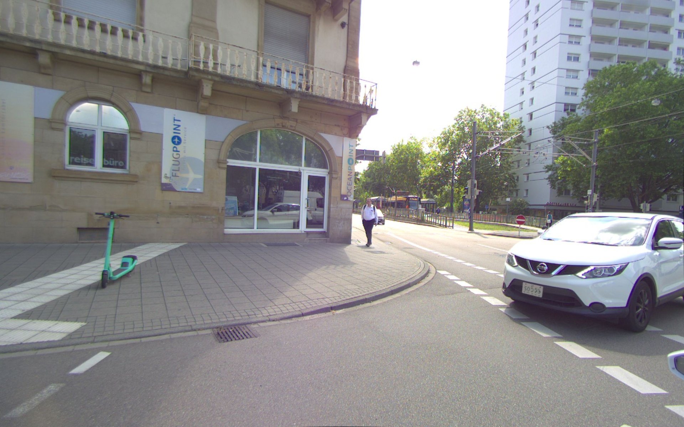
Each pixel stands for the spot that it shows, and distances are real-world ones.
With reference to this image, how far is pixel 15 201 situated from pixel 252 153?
5.93 meters

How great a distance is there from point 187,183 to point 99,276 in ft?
16.8

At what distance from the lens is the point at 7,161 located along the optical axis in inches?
322

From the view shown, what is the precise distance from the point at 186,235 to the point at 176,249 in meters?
1.59

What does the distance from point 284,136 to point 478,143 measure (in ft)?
196

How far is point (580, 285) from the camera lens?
15.9 feet

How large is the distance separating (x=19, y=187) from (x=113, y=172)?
1.93m

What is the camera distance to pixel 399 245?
48.1ft

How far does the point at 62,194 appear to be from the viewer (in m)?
8.74

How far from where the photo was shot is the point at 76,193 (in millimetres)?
8882

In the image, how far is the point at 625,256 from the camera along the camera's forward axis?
15.6 feet

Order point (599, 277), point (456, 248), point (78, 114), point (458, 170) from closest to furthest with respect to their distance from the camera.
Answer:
point (599, 277)
point (78, 114)
point (456, 248)
point (458, 170)

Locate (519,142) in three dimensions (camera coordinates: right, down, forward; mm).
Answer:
(34133, -13855, 68563)

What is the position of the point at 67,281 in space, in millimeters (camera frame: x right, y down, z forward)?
(-4400, 996, 5572)

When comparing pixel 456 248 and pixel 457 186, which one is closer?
pixel 456 248

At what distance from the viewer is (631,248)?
16.3 ft

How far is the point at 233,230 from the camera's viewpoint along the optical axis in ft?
36.5

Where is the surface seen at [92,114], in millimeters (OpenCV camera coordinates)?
(-6594, -2546, 9171)

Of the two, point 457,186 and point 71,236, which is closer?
point 71,236

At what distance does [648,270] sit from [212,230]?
10.0m

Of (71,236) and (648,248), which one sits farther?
(71,236)

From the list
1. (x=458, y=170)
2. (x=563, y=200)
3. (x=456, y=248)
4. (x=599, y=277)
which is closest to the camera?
(x=599, y=277)

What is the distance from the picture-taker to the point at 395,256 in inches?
405
